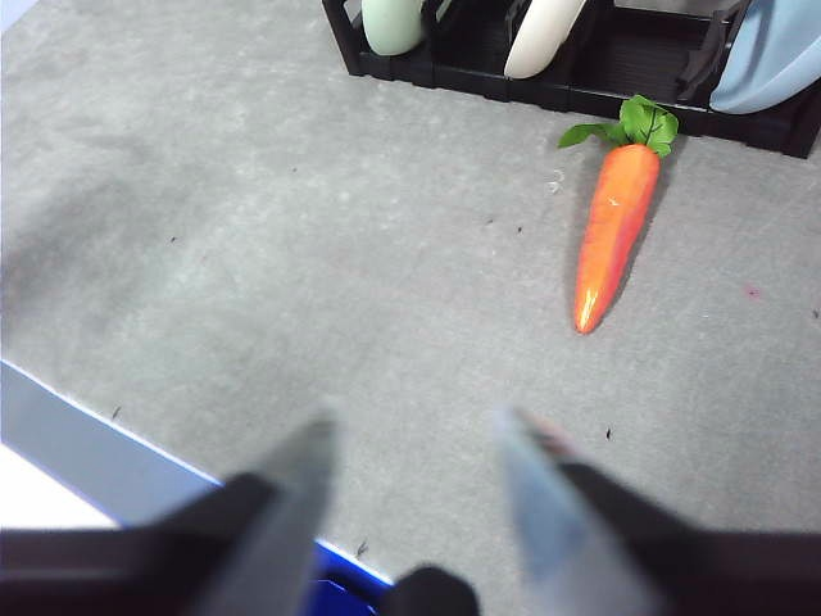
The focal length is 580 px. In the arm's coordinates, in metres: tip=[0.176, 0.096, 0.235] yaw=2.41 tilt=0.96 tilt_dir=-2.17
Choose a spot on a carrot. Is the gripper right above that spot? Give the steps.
Carrot: at (643, 135)
Spot straight below the gripper: (489, 575)
Offset right in the picture ≈ 0.129 m
Offset up in the picture ≈ 0.285 m
Picture right, in the arm's axes = (cos(yaw), sin(yaw)) = (cos(2.41), sin(2.41)) = (-0.744, 0.668)
Picture up, in the arm's axes = (-sin(yaw), cos(yaw)) = (-0.668, -0.744)
Move = offset right · picture right + offset up · picture up = 0.129 · (-0.744, 0.668) + 0.285 · (-0.668, -0.744) = (-0.286, -0.126) m
New position = tip + move = (0.176, 0.096) + (-0.286, -0.126) = (-0.110, -0.030) m
Length of the move = √((-0.286)² + (-0.126)²) = 0.313 m
Lined up (within 0.02 m)? 0.313 ≥ 0.02, so no
